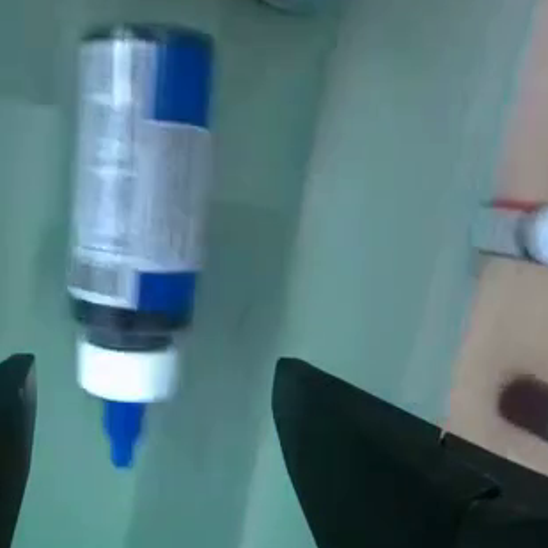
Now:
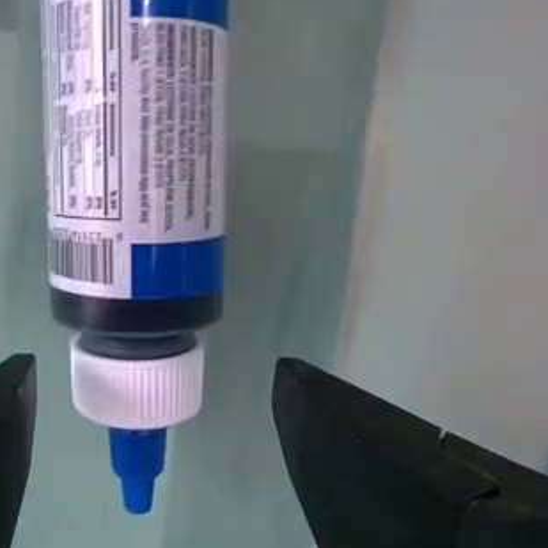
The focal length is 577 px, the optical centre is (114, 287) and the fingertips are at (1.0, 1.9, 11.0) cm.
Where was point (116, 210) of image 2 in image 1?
[127, 247]
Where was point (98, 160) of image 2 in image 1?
[117, 213]
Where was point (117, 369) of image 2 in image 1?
[113, 357]
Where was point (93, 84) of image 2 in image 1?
[118, 162]
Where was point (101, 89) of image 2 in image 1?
[125, 167]
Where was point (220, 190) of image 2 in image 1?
[200, 237]
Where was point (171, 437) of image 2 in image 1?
[150, 412]
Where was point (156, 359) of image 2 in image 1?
[142, 351]
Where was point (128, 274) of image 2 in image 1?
[131, 291]
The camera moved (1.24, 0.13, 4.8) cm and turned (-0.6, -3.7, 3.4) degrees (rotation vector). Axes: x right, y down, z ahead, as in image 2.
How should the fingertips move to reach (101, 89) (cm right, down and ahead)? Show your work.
Same point in image 1: (125, 167)
Lens distortion: small
With the camera's turn undone = (125, 167) rotated by (0.6, 3.7, -3.4) degrees = (155, 159)
Disparity in y = 159 − 89 = 70 px
Pixels from centre = 159 − 287 = -128 px
Depth = (focal length × move down − pixels from centre × move ahead) / disparity = (577 × 0.13 − (-128) × 4.8) / 70 = (75.01 − (-614.4)) / 70 = 689.41 / 70 = 9.8 cm
Right of the camera = (x − centre x) × depth / focal length = (101 − 114) × 9.8 / 577 = -0.2 cm
Down from the camera = (y − centre y) × depth / focal length = (89 − 287) × 9.8 / 577 = -3.4 cm
Offset = (right, down, depth) − fingertips = (-0.2, -3.4, 9.8) − (1.0, 1.9, 11.0) = (-1.2, -5.3, -1.2) cm
Between the fingers? no
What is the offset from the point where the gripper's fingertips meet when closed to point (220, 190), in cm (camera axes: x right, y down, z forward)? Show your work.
Same point in image 1: (200, 237)
Lens distortion: small
With the camera's turn undone = (200, 237) rotated by (0.6, 3.7, -3.4) degrees = (235, 224)
Disparity in y = 224 − 190 = 34 px
Pixels from centre = 224 − 287 = -63 px
Depth = (focal length × move down − pixels from centre × move ahead) / disparity = (577 × 0.13 − (-63) × 4.8) / 34 = (75.01 − (-302.4)) / 34 = 377.41 / 34 = 11.1 cm
Right of the camera = (x − centre x) × depth / focal length = (220 − 114) × 11.1 / 577 = 2.0 cm
Down from the camera = (y − centre y) × depth / focal length = (190 − 287) × 11.1 / 577 = -1.9 cm
Offset = (right, down, depth) − fingertips = (2.0, -1.9, 11.1) − (1.0, 1.9, 11.0) = (1.0, -3.8, 0.1) cm
Between the fingers? no
